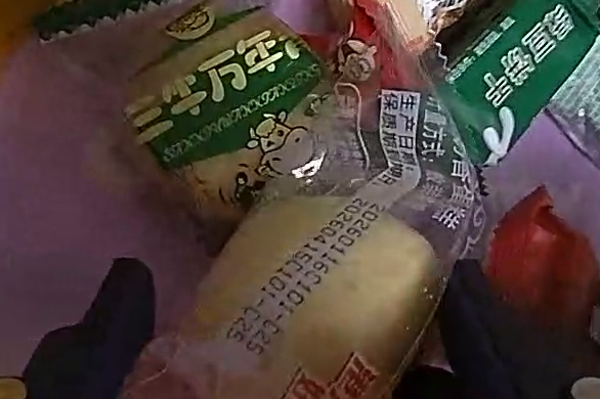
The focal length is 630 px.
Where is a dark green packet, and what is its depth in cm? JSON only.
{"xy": [507, 57], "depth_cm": 14.8}
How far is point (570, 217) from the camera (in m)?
0.190
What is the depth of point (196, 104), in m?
0.137
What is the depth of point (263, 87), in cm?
14.1
